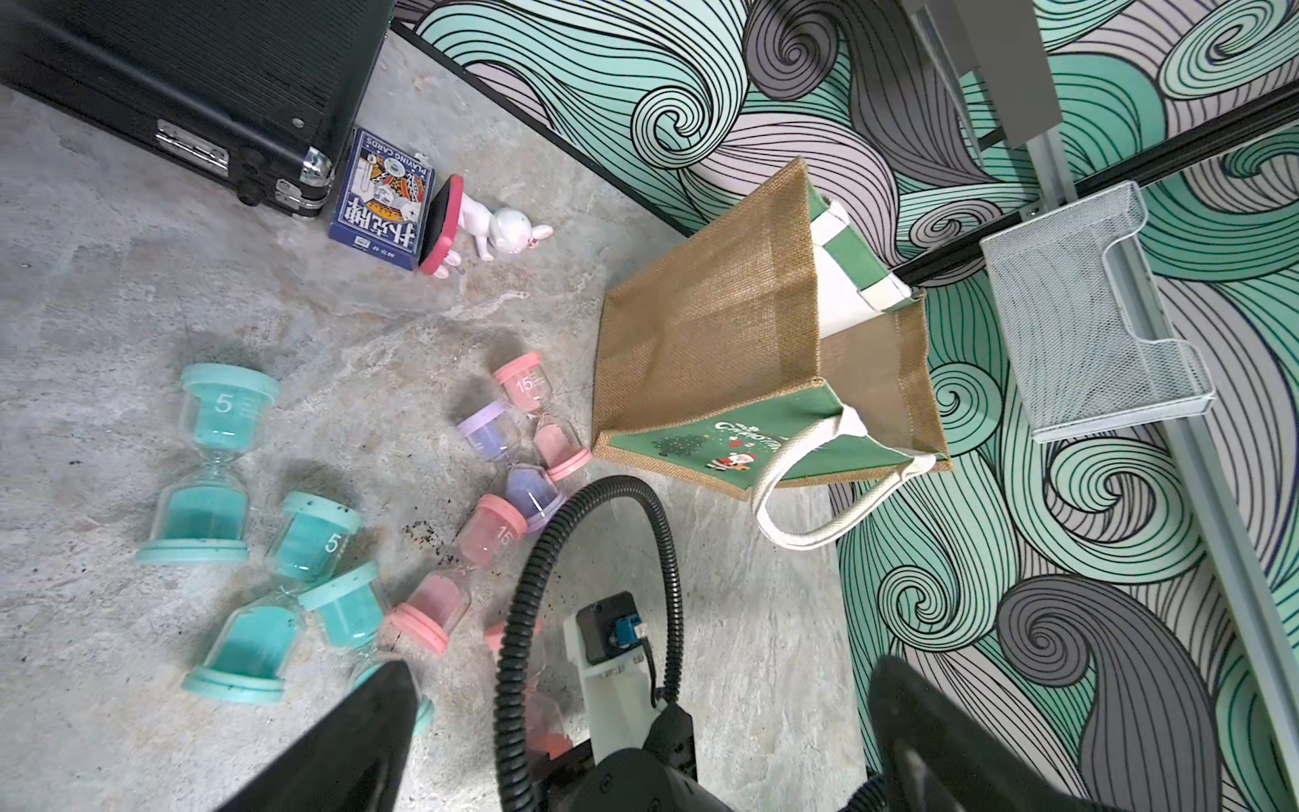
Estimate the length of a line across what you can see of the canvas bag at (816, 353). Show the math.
True size ≈ 31.0 cm
Opposite edges: (653, 470), (907, 289)
Size in pixels = √((907 − 653)² + (470 − 289)²) = 312 px
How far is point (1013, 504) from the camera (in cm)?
64.3
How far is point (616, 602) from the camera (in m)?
0.293
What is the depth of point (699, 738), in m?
0.460
